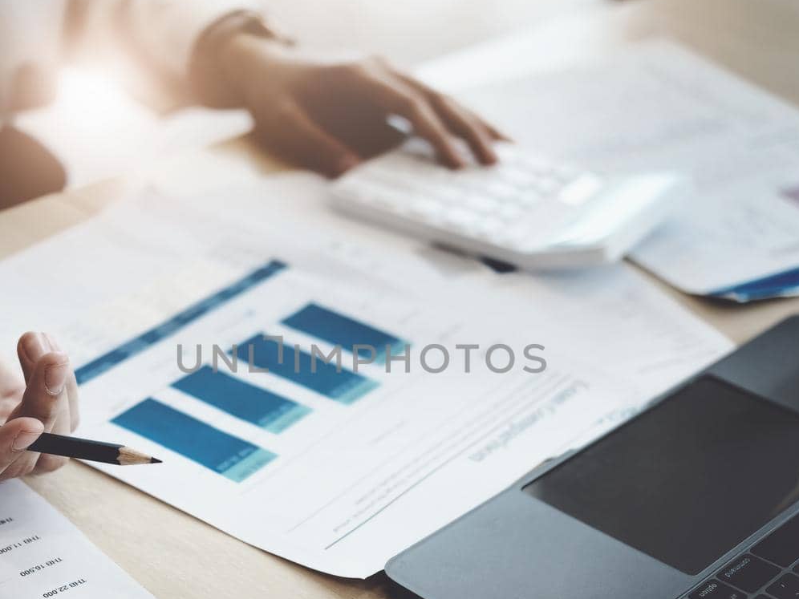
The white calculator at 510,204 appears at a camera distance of 90 centimeters.
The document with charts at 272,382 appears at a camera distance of 78 centimeters.
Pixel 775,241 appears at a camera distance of 89 centimeters.
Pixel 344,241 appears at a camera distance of 89 centimeters.
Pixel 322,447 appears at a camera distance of 74 centimeters.
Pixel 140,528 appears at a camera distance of 70 centimeters.
